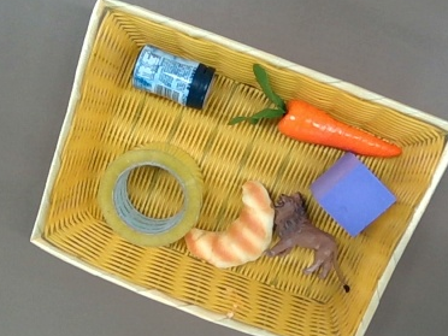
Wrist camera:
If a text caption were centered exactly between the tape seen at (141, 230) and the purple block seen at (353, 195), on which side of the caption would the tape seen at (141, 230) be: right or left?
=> left
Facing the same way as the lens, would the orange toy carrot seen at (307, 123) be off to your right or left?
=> right
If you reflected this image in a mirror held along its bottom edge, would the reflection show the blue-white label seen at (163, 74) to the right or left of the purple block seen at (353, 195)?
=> left
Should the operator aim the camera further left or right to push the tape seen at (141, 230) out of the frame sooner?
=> right
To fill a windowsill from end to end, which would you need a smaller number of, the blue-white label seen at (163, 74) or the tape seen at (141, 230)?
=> the tape
